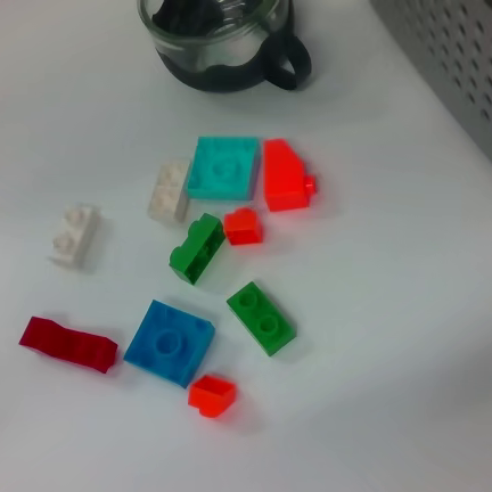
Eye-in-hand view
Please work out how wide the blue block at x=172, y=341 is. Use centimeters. 3 cm.
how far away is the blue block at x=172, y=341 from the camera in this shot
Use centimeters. 31 cm.
